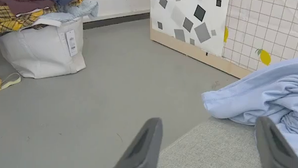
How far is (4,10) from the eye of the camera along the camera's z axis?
1.057 m

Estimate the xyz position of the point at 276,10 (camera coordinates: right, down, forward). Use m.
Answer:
(0.523, -0.312, 0.972)

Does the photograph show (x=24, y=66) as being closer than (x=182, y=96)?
No

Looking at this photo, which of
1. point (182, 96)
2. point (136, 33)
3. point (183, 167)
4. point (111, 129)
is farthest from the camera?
point (136, 33)

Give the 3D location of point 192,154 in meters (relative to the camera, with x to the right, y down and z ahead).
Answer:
(0.053, 0.088, 0.302)

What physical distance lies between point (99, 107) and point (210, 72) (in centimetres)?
60.1

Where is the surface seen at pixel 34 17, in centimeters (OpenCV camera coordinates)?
(-44.4, -25.9, 110.0)

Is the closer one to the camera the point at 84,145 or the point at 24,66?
the point at 84,145

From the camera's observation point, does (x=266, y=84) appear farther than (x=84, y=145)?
No

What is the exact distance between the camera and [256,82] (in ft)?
1.095

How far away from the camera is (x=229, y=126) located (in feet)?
1.108

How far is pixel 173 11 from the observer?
1.420 meters

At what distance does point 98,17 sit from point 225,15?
39.01 inches

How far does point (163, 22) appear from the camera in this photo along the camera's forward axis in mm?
1511

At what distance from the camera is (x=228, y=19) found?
1.165 metres

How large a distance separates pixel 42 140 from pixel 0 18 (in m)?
0.505

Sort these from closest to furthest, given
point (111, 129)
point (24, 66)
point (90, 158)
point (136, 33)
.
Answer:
1. point (90, 158)
2. point (111, 129)
3. point (24, 66)
4. point (136, 33)

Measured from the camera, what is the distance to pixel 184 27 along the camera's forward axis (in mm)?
1399

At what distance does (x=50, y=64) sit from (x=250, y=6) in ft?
3.088

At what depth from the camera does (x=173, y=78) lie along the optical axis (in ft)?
4.091

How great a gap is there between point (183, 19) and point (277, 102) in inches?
45.54

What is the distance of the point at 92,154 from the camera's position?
2.688 ft

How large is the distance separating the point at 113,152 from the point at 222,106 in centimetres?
55.0
